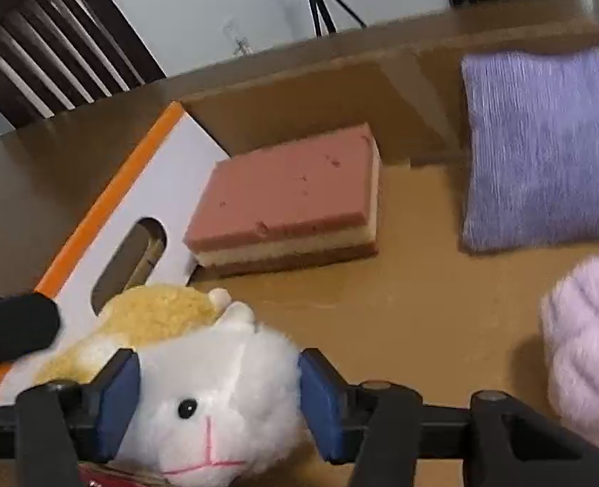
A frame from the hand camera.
Question: Which of point [151, 280] and point [160, 450] is at the front, depth-wise?
Answer: The nearer one is point [160, 450].

Question: What's nearer the camera in this picture, the handle cut-out at pixel [129, 257] or point [263, 6]?
Answer: The handle cut-out at pixel [129, 257], I think.

Question: Of point [90, 405] and point [356, 292], which one is farther from the camera?
Answer: Point [356, 292], I'd say.

Question: Give me the range from the camera to point [93, 285]. Measure in centimeters.
Answer: Roughly 24.2 centimetres.

Question: Is point [593, 26] in excess of 30 centimetres from the lens? (Y/N)
Answer: N

